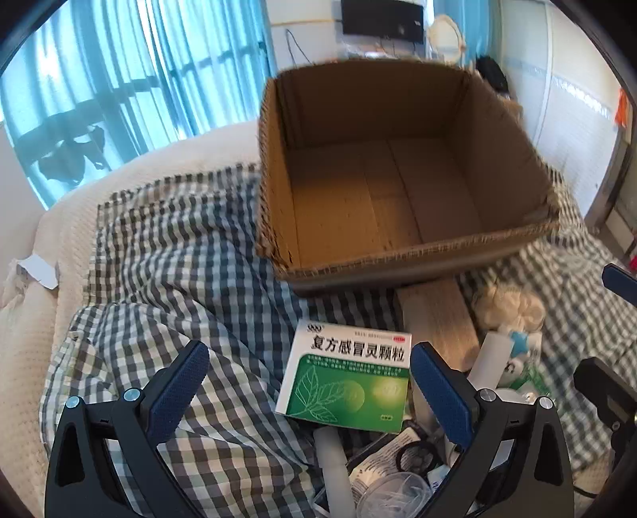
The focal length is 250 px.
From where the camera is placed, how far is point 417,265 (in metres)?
0.177

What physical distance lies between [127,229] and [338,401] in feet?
1.190

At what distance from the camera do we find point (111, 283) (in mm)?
261

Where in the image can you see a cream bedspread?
(60,239)

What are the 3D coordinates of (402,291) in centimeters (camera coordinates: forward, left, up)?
(22.9, -9.1, -1.8)

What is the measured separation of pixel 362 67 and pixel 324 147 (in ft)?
0.440

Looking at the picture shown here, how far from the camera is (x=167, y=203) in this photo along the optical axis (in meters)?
0.309

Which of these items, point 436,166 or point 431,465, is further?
point 436,166

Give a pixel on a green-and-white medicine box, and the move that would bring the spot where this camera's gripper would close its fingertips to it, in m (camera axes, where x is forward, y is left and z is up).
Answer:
(346, 383), offset (0.030, -0.027, -0.043)

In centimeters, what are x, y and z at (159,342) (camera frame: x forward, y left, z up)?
(19.3, 14.1, -6.5)

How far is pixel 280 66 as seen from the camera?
1.378 m

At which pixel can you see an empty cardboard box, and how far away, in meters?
(490, 159), 0.219 meters

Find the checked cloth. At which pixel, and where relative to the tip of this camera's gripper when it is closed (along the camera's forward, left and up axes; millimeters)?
[179,259], offset (143, 160, 52)

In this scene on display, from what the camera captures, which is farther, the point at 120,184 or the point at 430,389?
the point at 120,184

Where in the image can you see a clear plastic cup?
(398, 494)

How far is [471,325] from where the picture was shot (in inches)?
8.19

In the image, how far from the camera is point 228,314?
23.9 centimetres

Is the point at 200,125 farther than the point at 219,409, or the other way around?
the point at 200,125

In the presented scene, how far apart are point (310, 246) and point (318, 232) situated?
2.0 cm

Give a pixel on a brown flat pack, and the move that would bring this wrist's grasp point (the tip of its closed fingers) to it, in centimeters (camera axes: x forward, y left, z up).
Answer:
(438, 319), offset (8.2, -12.6, -1.0)

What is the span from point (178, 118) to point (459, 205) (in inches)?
84.22

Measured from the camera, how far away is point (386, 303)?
0.254 metres

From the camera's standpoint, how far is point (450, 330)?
0.679 ft
